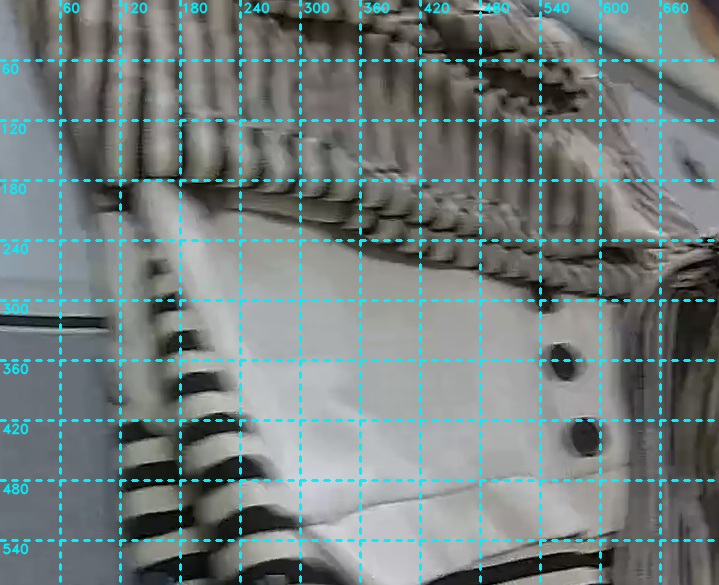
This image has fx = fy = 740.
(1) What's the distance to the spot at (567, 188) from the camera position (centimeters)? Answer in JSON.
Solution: {"estimate_cm": 41}
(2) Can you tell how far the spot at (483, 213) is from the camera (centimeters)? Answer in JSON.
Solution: {"estimate_cm": 37}
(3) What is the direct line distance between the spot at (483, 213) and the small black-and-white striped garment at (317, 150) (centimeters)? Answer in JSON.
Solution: {"estimate_cm": 10}
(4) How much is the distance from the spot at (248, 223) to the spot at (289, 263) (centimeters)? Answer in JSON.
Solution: {"estimate_cm": 2}
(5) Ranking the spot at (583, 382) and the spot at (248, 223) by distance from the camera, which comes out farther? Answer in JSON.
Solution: {"estimate": "spot at (583, 382)"}
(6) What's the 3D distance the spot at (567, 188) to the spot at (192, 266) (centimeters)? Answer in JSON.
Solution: {"estimate_cm": 24}
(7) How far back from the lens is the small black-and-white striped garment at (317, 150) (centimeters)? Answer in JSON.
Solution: {"estimate_cm": 31}
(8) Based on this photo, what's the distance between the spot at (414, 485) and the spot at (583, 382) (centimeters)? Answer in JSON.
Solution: {"estimate_cm": 13}
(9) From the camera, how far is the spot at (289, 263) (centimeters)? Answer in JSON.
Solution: {"estimate_cm": 30}
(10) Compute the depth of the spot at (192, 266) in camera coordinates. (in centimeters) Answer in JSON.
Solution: {"estimate_cm": 25}
